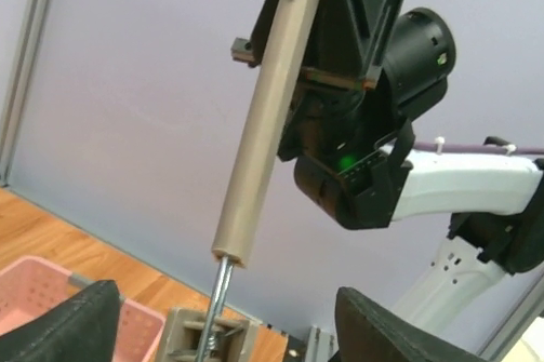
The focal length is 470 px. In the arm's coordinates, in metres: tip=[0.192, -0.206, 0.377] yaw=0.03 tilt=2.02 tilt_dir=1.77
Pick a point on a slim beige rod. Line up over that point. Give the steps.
Slim beige rod: pixel (247, 191)
Where the gripper would land: (225, 291)
Gap right in the image ≈ -0.006 m (measured in the arm's xy plane; from this camera angle, the point appears right of the landing spot)
Gap up in the image ≈ 0.005 m
Image right, in the arm's axes = (cos(yaw), sin(yaw)) = (cos(0.03), sin(0.03)) = (1.000, 0.030)
Image up, in the arm's axes = (-sin(yaw), cos(yaw)) = (-0.030, 1.000)
Move = gap right × image right + gap up × image up = -0.006 × (1.000, 0.030) + 0.005 × (-0.030, 1.000) = (-0.006, 0.005) m
Goal = tip + move = (0.192, -0.206) + (-0.006, 0.005) = (0.186, -0.201) m
Length of the move = √((-0.006)² + 0.005²) = 0.008 m
Lined up before the move (within 0.02 m)? 0.008 < 0.02, so yes
